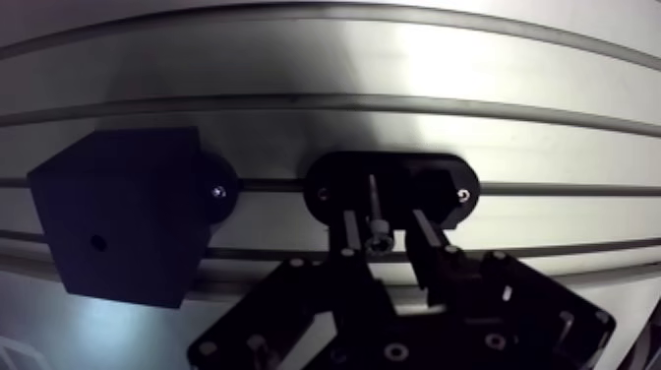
Question: How far is the bolt at 376,235 away from the point at 408,149? Use cm.
Answer: Estimated: 6.2cm.

Question: How far off is the bolt at 376,235 from whoever took this picture? Use cm.
Answer: Maybe 17.3cm.

Question: Which is nearer in depth, the point at 408,149 or the point at 389,260?
Answer: Looks like the point at 408,149.

Question: Now determine: the flat oval holder at 444,179 or the point at 167,236, which is farther from the camera?
Answer: The flat oval holder at 444,179, I'd say.

Question: Please compare the point at 162,290 and the point at 393,151 and say which is nearer to the camera.
Answer: The point at 162,290, it seems.

Question: How far away does the point at 196,30 sit from the point where this was shot? Use cm.
Answer: 18.4cm or so.

Question: In three-dimensional space, how far apart are the point at 393,151 and the flat oval holder at 444,179? Use cm.
Answer: About 3.3cm apart.

Question: The point at 562,113 is how far from the camera? Use cm.
Answer: I'd estimate 20.2cm.

